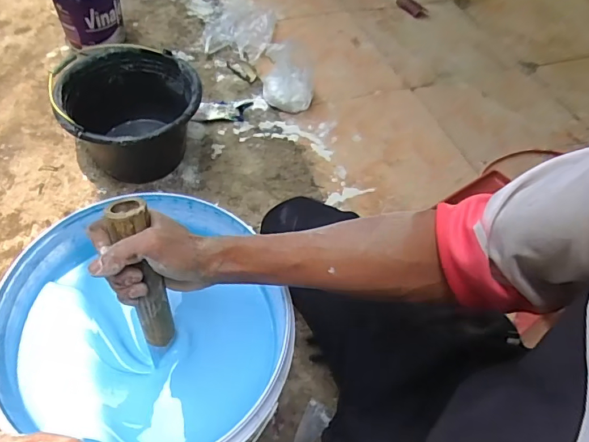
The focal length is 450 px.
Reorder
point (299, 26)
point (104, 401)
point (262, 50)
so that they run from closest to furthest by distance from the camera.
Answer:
point (104, 401)
point (262, 50)
point (299, 26)

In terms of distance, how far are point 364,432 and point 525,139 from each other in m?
1.035

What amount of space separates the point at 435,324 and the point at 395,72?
3.374 ft

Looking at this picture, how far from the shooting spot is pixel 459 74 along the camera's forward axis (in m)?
1.412

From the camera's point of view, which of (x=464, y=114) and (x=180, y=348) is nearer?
(x=180, y=348)

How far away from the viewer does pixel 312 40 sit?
137.5 cm

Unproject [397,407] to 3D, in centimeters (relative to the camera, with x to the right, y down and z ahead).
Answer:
(11.0, 20.3, 49.9)

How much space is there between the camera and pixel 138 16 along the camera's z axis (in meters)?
1.367

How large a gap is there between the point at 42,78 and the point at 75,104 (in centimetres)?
19.4

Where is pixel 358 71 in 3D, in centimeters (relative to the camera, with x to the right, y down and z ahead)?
(18.2, -43.8, 134.4)

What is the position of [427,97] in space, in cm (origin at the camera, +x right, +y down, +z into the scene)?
(37.2, -35.3, 132.5)

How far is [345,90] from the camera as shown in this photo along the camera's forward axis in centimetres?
127.5

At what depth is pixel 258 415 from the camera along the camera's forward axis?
0.418m

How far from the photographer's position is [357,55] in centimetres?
139.6

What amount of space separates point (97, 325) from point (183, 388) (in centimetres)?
13.5

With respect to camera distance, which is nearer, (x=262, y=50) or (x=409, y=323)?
(x=409, y=323)

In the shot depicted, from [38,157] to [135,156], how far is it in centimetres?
24.1

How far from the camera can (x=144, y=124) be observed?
1.101 meters

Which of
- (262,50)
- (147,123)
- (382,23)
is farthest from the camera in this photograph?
(382,23)

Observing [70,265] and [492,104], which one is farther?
[492,104]

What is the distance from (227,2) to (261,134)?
0.634m

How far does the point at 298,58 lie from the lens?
123.4 centimetres

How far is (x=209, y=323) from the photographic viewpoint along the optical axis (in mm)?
510
